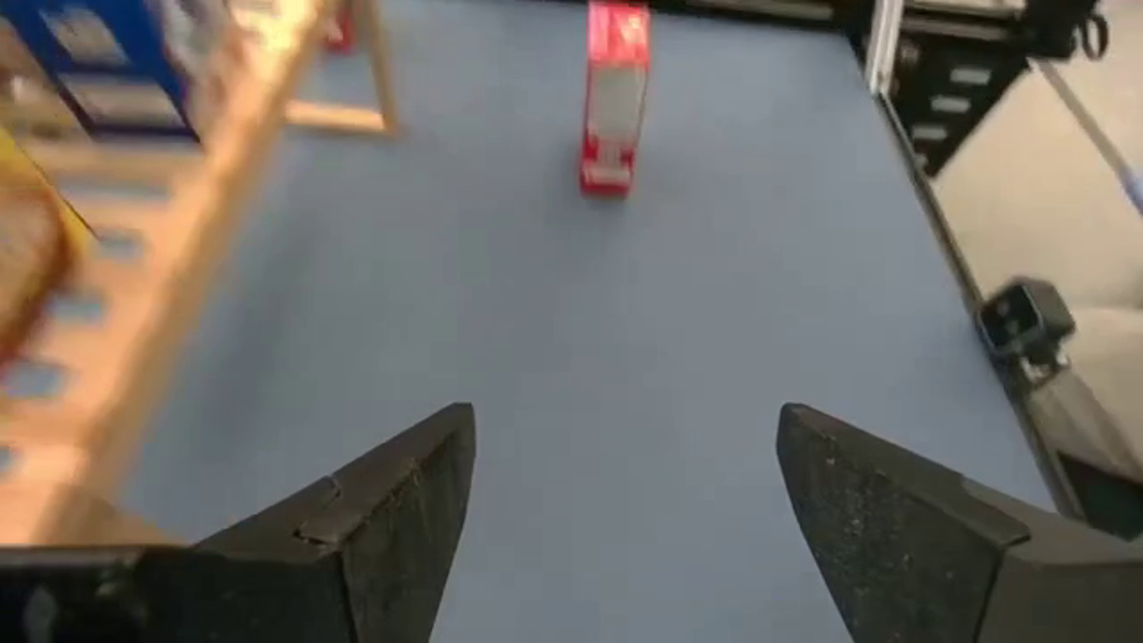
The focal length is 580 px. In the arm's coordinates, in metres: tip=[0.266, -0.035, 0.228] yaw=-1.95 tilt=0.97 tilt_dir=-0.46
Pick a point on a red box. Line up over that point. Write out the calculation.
Red box: pixel (613, 140)
Going straight down, the gripper lands at: (546, 623)
Gap right in the image ~ 0.037 m
Gap up in the image ~ 0.314 m
Image right, in the arm's axes = (cos(yaw), sin(yaw)) = (cos(-1.95), sin(-1.95)) = (-0.370, -0.929)
Image up, in the arm's axes = (-sin(yaw), cos(yaw)) = (0.929, -0.370)
Move = gap right * image right + gap up * image up = 0.037 * (-0.370, -0.929) + 0.314 * (0.929, -0.370) = (0.278, -0.151) m
Goal = tip + move = (0.266, -0.035) + (0.278, -0.151) = (0.544, -0.186) m
Distance to move = sqrt(0.278**2 + (-0.151)**2) = 0.316 m
Lined up already (within 0.02 m)? 0.316 >= 0.02, so no
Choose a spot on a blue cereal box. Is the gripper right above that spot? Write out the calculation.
Blue cereal box: pixel (136, 56)
Going straight down, the gripper lands at: (546, 623)
Gap right in the image ~ -0.158 m
Gap up in the image ~ 0.142 m
Image right, in the arm's axes = (cos(yaw), sin(yaw)) = (cos(-1.95), sin(-1.95)) = (-0.370, -0.929)
Image up, in the arm's axes = (-sin(yaw), cos(yaw)) = (0.929, -0.370)
Move = gap right * image right + gap up * image up = -0.158 * (-0.370, -0.929) + 0.142 * (0.929, -0.370) = (0.190, 0.094) m
Goal = tip + move = (0.266, -0.035) + (0.190, 0.094) = (0.456, 0.059) m
Distance to move = sqrt(0.190**2 + 0.094**2) = 0.212 m
Lined up (within 0.02 m)? 0.212 >= 0.02, so no
